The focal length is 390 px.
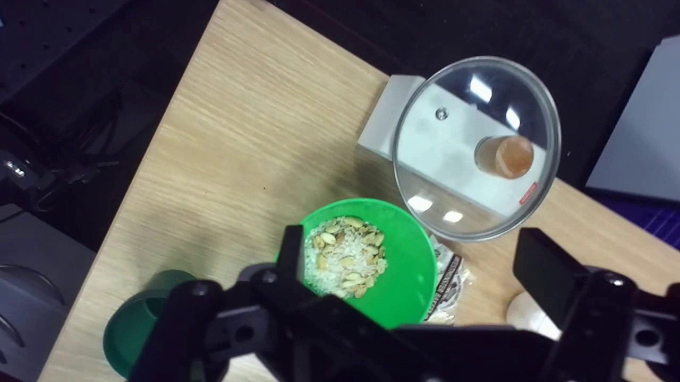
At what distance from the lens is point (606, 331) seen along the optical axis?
0.282 feet

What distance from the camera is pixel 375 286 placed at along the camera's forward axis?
16.85 inches

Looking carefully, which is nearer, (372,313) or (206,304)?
(206,304)

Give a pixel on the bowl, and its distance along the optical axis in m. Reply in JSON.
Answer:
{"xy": [406, 281], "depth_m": 0.402}

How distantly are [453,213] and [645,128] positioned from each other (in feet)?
4.649

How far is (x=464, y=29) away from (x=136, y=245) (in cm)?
129.6

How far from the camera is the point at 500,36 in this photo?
1368mm

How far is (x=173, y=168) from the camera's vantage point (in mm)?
365

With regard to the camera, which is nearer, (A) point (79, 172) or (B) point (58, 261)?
(A) point (79, 172)

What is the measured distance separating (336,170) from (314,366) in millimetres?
313

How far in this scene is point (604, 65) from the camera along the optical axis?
149.6cm

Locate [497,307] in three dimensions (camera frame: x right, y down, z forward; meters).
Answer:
(0.195, 0.142, 0.482)

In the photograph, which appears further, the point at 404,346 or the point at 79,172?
the point at 79,172

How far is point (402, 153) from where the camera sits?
0.358 meters

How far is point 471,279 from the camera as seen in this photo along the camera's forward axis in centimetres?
43.2

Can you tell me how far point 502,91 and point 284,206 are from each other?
0.810 ft

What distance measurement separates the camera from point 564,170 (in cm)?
153.2

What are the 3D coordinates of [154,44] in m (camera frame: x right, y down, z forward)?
(-0.173, -0.140, 0.366)
